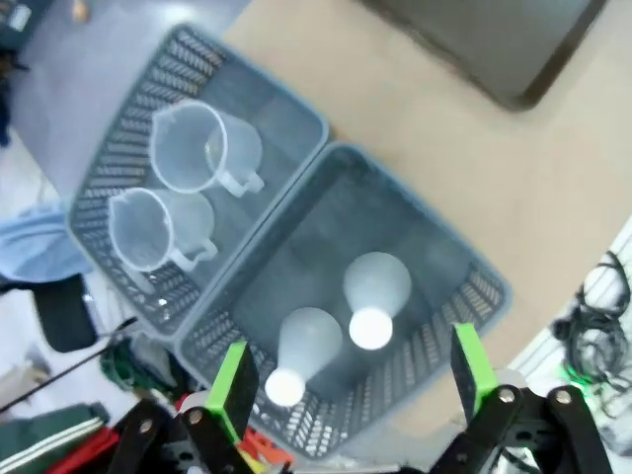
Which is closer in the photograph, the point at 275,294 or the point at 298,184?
the point at 298,184

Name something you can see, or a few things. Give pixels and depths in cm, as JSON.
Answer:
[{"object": "grey basket", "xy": [464, 285], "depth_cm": 41.2}]

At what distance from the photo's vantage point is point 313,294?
0.461m

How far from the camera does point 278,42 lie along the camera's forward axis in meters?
0.422

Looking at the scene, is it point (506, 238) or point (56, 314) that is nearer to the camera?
point (506, 238)

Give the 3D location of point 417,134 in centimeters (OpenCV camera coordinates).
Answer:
(11.9, -13.0, 41.0)

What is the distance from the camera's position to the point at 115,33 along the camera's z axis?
4.771 ft

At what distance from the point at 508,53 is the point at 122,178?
529mm

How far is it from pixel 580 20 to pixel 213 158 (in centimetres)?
54.0

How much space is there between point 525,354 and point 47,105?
2.514 metres

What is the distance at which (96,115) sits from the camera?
5.089 ft

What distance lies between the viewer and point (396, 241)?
430 millimetres

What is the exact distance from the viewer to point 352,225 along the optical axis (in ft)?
1.436

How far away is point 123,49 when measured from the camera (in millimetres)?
1458

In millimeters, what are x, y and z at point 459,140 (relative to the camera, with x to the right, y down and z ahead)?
(170, -123, 400)

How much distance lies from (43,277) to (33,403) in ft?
6.693

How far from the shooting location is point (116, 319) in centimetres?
168.5

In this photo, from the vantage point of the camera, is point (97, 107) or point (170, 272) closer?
point (170, 272)
